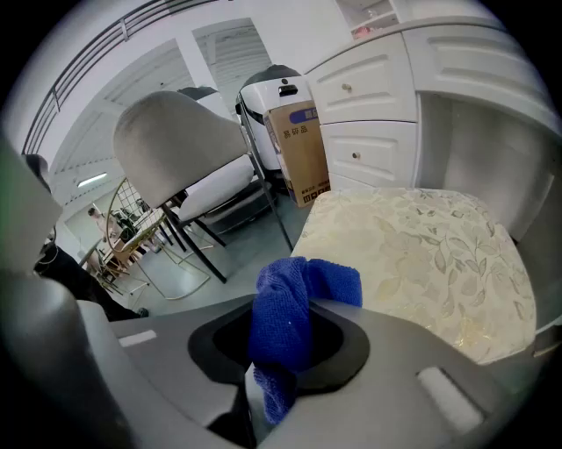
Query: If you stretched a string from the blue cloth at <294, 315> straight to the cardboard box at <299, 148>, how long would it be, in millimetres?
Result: 892 millimetres.
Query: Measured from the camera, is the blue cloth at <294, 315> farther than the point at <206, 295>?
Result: No.
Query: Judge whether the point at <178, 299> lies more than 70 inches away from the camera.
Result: No.
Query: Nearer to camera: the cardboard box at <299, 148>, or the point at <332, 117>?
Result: The point at <332, 117>.
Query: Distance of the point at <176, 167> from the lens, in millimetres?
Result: 300 millimetres.
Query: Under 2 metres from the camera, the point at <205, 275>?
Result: Yes.
